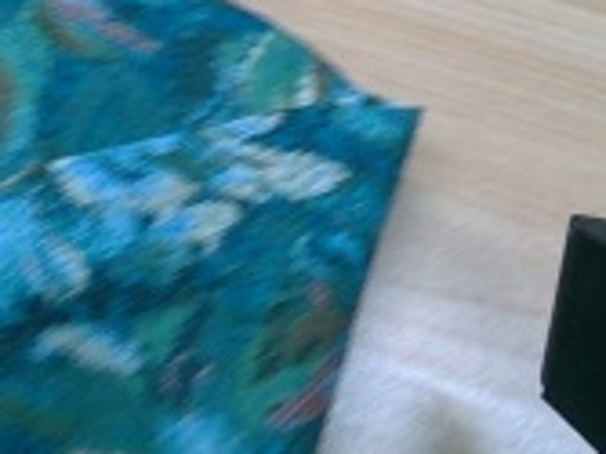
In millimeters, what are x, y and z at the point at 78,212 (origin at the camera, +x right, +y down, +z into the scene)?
(-36, -2, 123)

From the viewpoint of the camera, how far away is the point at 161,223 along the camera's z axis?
0.391 ft

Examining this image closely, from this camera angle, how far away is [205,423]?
104mm

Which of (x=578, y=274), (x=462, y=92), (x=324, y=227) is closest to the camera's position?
(x=578, y=274)

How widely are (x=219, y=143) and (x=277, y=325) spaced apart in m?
0.031

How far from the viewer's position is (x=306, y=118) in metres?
0.124

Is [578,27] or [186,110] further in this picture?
[578,27]

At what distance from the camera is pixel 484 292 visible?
0.134 m

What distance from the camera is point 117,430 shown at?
10.5cm

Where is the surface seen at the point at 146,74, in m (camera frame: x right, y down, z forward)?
(-0.027, -0.026, 0.133)

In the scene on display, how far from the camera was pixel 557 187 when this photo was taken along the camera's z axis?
145 mm

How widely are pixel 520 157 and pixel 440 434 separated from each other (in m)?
0.053

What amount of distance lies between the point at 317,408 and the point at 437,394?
26mm

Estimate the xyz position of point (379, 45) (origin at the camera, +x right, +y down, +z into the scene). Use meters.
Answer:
(0.014, -0.035, 0.157)

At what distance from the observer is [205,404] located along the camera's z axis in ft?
0.344

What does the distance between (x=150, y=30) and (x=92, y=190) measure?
1.22 inches

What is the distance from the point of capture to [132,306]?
114 mm

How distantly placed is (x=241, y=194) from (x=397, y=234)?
0.032 meters

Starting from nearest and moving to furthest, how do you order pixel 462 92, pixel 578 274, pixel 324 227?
1. pixel 578 274
2. pixel 324 227
3. pixel 462 92

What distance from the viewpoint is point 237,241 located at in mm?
116

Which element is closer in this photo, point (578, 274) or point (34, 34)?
point (578, 274)

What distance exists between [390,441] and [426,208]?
41 mm

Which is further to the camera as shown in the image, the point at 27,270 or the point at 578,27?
the point at 578,27
